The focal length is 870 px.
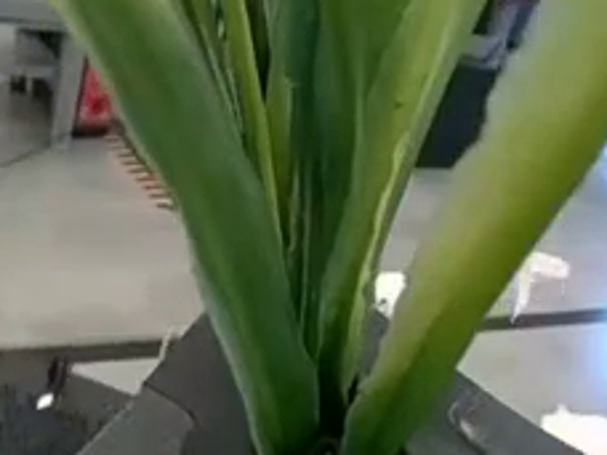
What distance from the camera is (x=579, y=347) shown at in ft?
9.072

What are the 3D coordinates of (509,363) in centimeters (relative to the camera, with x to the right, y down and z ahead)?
(57.8, 38.3, 256.5)

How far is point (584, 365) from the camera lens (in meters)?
2.667

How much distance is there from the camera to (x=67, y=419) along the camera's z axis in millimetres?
992

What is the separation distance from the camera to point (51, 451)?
0.944 meters

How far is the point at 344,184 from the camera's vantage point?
8.4 cm

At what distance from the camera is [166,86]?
66 mm

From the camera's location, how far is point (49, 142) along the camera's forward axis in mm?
2954

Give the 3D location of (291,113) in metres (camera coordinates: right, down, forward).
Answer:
(-0.001, -0.011, 0.086)

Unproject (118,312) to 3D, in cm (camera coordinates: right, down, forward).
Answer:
(-47.7, 21.7, 218.8)

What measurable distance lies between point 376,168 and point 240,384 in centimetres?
2.4

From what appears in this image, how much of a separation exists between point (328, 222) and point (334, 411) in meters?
0.018

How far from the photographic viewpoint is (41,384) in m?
1.028

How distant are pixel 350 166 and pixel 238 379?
23mm

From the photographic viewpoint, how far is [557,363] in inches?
104.06

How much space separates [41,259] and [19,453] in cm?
145.5
